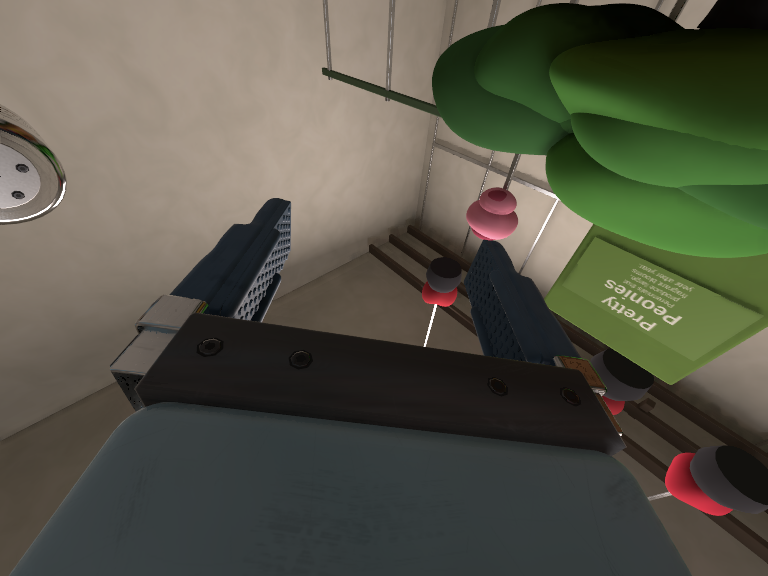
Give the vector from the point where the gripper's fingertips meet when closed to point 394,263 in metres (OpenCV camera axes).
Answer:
(0.161, -0.356, 4.415)

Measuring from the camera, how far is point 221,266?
3.60 inches

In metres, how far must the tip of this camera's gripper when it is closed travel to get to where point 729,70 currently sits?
0.654

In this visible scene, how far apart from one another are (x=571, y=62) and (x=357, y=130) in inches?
139.62

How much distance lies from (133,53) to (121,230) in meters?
1.395

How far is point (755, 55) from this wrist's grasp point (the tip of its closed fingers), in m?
0.689

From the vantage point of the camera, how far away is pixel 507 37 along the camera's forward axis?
0.729 meters

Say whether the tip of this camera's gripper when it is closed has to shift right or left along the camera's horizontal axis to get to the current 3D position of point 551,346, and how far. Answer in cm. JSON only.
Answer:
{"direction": "right", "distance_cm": 5.3}

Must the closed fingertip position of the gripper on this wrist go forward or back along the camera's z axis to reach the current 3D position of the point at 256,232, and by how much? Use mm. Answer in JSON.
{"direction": "back", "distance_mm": 42}

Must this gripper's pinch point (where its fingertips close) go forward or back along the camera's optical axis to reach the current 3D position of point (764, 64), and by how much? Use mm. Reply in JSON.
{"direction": "forward", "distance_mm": 272}

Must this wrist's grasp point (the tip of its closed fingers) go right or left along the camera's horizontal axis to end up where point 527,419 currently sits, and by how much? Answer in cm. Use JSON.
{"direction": "right", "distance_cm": 2.9}

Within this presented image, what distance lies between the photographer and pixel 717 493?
148.4 cm

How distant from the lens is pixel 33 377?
283.9 cm

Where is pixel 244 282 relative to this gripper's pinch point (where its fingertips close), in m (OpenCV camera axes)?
(-0.043, 0.021, -0.061)

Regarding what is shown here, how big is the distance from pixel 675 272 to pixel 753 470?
1.211 meters

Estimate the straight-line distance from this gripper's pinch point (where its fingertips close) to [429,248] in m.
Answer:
5.388

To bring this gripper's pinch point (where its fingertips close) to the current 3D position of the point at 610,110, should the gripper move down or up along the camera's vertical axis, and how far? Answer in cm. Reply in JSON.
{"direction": "up", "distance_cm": 30.7}

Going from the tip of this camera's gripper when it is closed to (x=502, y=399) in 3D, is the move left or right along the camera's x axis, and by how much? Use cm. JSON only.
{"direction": "right", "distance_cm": 2.5}

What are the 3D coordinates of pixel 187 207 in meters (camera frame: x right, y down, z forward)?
(-1.928, -0.790, 2.902)

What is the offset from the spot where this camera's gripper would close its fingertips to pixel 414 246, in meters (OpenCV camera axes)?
(0.561, -0.742, 5.297)
